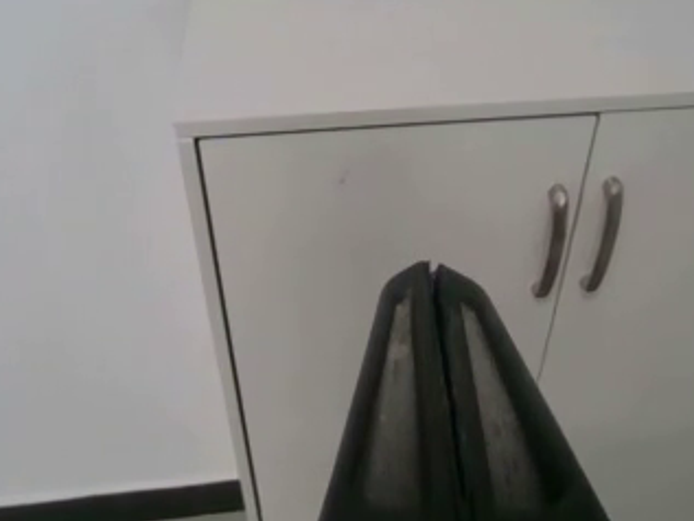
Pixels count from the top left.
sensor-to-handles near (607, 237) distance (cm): 45.2
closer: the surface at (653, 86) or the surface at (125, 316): surface at (653, 86)
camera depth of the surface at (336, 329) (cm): 47.0
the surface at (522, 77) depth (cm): 42.1
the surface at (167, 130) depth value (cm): 66.5
